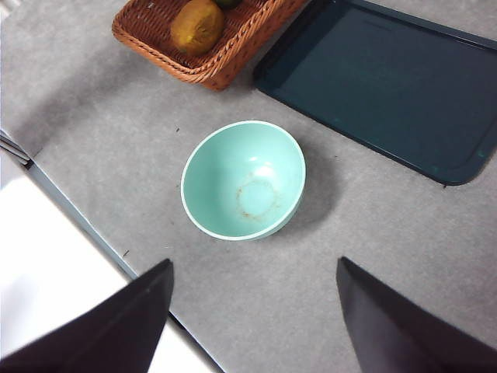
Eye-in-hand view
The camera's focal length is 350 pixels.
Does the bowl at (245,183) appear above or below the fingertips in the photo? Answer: In the photo, the bowl at (245,183) is above the fingertips.
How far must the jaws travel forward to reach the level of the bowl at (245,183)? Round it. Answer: Approx. 10in.
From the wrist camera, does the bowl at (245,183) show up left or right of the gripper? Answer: Left, judging by the image.
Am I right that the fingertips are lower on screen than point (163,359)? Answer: No.
